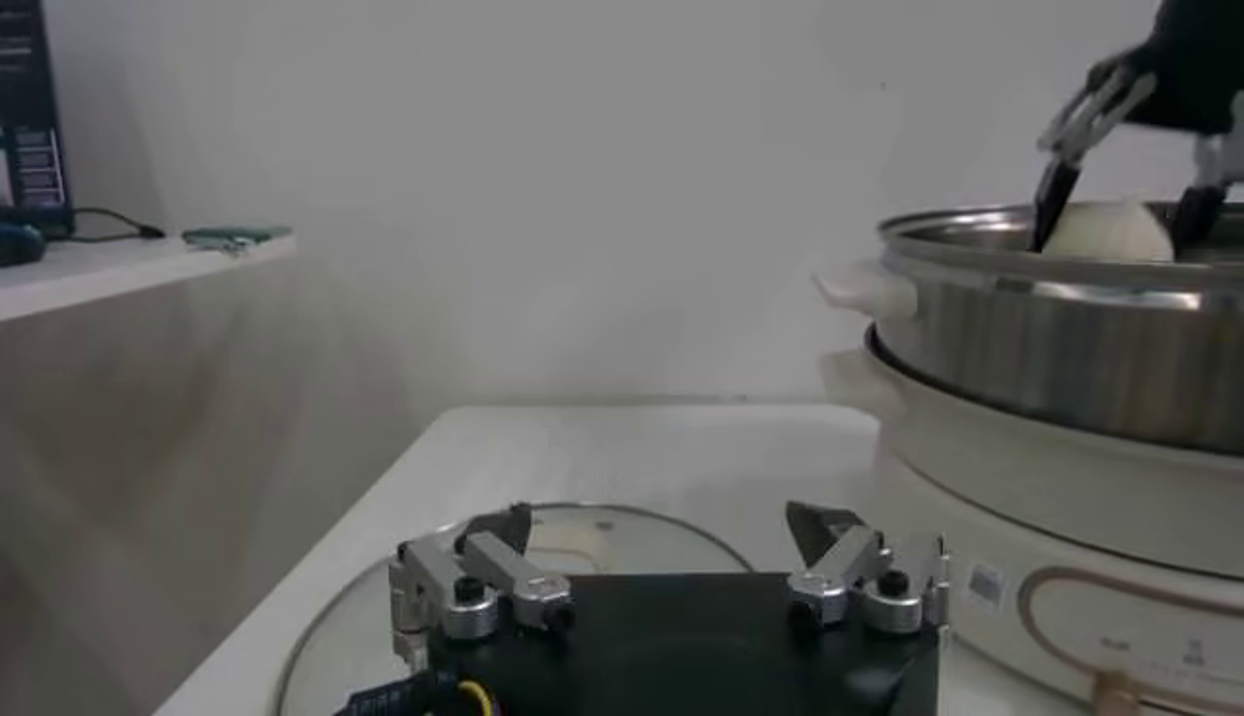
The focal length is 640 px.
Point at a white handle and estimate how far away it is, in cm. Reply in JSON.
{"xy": [875, 292], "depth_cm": 34.4}
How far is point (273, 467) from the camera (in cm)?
80.5
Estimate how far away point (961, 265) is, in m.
0.30
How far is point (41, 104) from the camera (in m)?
0.62
